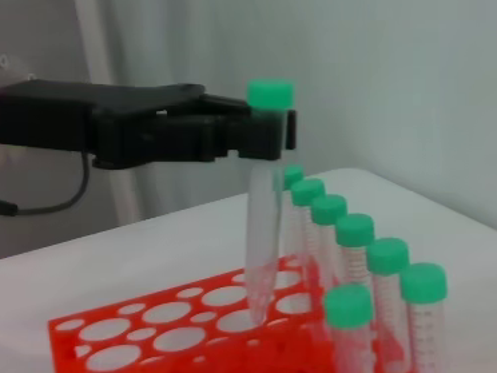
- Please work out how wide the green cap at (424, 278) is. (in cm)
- 2.0 cm
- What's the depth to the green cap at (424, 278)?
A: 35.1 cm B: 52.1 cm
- A: 35.1 cm
